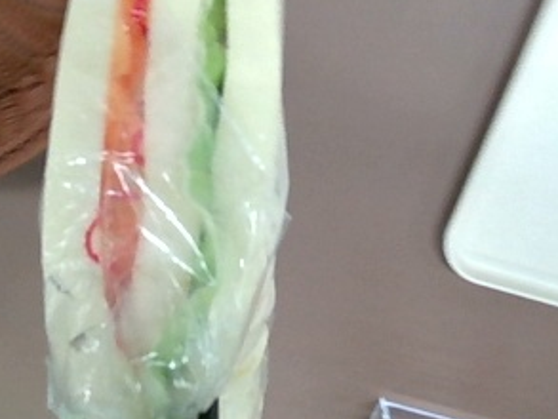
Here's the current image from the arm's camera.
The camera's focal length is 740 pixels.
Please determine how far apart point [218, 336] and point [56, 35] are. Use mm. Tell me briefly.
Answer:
That's roughly 357 mm.
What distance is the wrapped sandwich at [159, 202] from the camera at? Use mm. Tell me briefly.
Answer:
148 mm from the camera.
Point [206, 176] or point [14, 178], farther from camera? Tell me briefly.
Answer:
Point [14, 178] is the more distant one.
